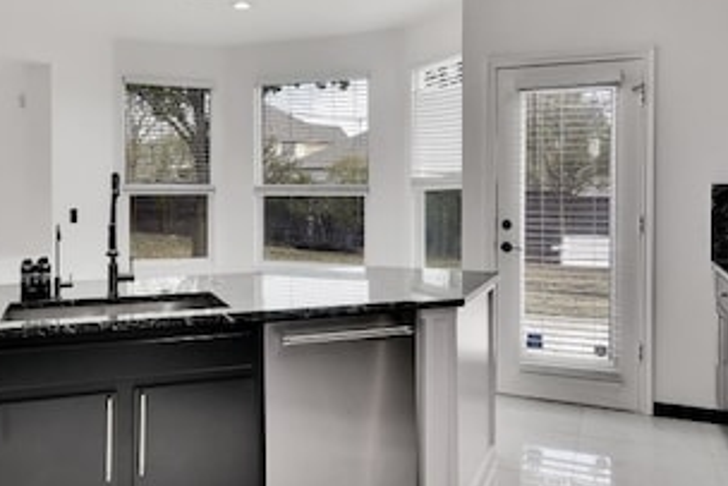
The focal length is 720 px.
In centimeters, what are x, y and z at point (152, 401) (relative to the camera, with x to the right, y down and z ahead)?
(-70, 52, 233)

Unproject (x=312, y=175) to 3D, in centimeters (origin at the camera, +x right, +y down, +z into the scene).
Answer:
(-49, -63, 656)

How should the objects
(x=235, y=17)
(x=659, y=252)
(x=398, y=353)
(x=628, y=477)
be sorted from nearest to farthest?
(x=398, y=353) < (x=628, y=477) < (x=659, y=252) < (x=235, y=17)

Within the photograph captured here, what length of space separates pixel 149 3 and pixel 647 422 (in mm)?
4403

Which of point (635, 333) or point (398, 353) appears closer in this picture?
point (398, 353)

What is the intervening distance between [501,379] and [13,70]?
4.58 m

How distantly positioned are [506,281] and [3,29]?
4335mm

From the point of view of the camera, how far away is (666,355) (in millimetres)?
4283

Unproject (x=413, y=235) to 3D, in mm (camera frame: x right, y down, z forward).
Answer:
(395, -69, 6099)

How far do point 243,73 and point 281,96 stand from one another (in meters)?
0.44

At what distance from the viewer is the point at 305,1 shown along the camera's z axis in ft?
17.2

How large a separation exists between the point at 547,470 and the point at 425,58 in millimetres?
3509

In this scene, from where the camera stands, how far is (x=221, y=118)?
6.73 meters

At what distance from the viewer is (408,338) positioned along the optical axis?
271 cm

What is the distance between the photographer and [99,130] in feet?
20.3

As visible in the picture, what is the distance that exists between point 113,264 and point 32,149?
3.61 m

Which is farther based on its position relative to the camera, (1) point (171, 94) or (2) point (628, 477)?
(1) point (171, 94)

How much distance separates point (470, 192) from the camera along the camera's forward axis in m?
4.56

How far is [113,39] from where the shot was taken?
6265mm

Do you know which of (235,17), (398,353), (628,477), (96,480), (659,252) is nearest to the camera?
(96,480)

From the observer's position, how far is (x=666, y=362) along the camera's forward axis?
4.29 metres

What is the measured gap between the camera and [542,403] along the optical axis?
4.54 m

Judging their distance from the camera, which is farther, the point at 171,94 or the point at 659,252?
the point at 171,94
